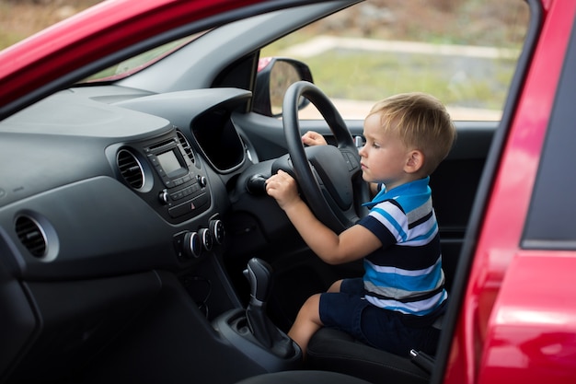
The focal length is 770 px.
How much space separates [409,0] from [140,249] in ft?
31.7

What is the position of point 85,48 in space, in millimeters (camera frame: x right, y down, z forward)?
(-342, -242, 1295)

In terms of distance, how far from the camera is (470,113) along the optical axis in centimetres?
679

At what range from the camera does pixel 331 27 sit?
34.3 ft

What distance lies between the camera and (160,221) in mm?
2062

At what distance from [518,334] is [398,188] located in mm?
974

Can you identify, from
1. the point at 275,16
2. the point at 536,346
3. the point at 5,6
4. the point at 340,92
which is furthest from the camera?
the point at 5,6

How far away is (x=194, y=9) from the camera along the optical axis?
1.26 m

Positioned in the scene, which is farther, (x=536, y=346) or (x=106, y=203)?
(x=106, y=203)

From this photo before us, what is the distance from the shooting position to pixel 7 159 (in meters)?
1.72

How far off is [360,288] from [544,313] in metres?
1.22

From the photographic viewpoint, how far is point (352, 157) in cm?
241

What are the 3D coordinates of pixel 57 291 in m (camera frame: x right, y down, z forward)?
(-0.53, 0.23, 1.76)

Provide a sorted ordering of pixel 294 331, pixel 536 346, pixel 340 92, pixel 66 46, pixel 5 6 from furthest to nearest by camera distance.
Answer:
pixel 5 6 → pixel 340 92 → pixel 294 331 → pixel 66 46 → pixel 536 346

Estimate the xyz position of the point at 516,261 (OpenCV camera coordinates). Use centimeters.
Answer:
(32, 10, 108)

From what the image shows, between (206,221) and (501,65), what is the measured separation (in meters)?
7.35

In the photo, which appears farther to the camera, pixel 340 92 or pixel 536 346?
pixel 340 92

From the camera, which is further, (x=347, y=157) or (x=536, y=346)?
(x=347, y=157)

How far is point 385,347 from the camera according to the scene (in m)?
2.05

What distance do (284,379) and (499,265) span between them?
0.66m

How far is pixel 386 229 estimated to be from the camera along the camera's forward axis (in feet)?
6.42

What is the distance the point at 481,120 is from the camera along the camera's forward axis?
303 centimetres

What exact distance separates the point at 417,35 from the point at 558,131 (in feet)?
30.7
